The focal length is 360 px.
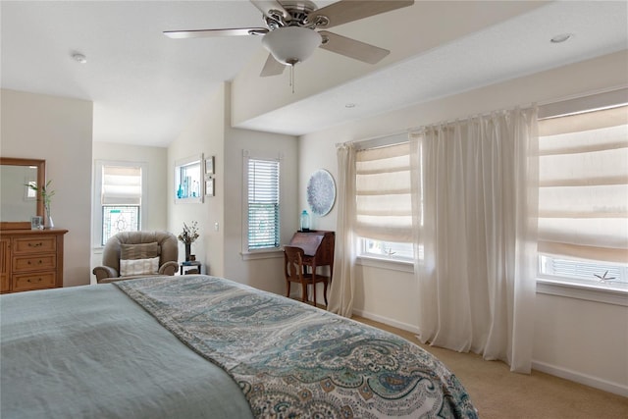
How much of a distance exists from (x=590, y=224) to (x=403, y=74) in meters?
1.83

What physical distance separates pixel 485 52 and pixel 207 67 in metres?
3.16

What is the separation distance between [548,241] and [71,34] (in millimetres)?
4675

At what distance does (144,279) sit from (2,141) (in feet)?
9.68

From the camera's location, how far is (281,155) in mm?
5270

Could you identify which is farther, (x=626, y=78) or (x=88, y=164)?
(x=88, y=164)

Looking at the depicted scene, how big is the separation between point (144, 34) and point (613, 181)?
4280mm

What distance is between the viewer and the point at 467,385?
2.72 metres

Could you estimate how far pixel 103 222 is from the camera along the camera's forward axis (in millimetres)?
6016

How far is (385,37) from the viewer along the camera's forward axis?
2.89 meters

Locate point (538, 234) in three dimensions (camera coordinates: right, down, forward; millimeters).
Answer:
(1811, 198, 2924)

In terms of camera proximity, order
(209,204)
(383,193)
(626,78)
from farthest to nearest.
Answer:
(209,204), (383,193), (626,78)

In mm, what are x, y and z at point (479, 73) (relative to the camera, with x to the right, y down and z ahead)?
(1368, -1128, 2994)

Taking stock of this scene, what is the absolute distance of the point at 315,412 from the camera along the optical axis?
104 cm

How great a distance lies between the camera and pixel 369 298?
4.39 metres

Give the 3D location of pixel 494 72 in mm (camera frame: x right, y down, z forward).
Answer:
(1479, -1128, 2973)

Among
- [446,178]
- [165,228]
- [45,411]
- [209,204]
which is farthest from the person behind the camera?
[165,228]

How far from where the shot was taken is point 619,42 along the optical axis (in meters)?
2.46

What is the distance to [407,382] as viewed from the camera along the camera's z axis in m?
1.22

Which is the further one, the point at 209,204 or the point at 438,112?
the point at 209,204

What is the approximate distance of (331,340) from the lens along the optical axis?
138 centimetres

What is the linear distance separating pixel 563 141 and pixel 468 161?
737 millimetres

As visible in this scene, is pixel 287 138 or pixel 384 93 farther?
pixel 287 138
